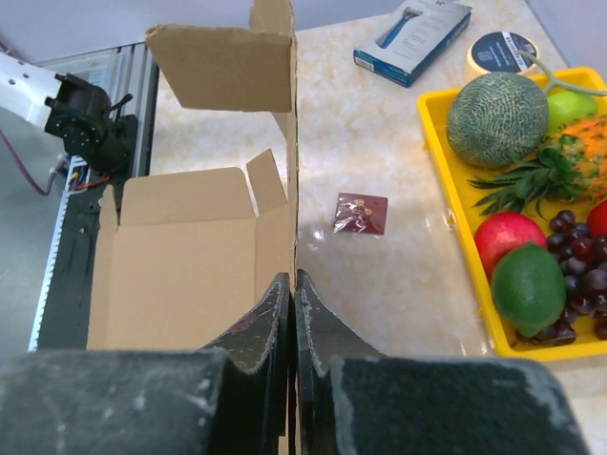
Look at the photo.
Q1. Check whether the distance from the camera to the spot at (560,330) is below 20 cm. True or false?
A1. false

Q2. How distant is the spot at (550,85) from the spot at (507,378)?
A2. around 61.1 cm

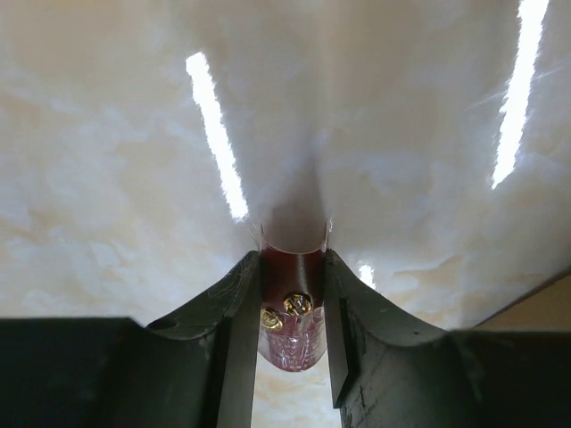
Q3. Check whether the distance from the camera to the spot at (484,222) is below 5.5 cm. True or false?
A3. false

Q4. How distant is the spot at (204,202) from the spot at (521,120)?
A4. around 12.0 cm

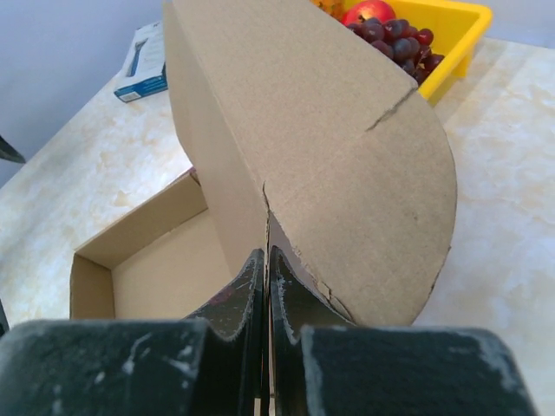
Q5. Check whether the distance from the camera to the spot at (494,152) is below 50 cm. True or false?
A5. true

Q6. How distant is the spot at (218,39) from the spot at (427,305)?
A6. around 27.1 cm

